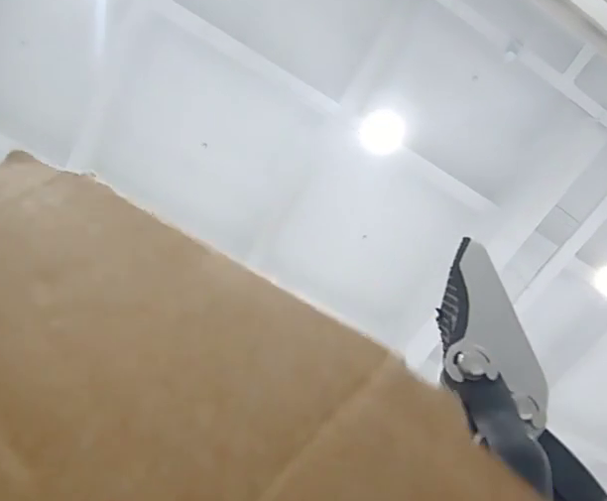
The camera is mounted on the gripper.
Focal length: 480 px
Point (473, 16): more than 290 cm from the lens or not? Yes.
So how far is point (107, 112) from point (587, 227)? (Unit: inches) 266.8 in.
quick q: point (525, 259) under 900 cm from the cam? Yes.
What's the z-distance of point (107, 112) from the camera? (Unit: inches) 269.2 in.
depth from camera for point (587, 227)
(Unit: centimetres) 597.3 cm.
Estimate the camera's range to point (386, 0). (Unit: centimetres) 574.0 cm.
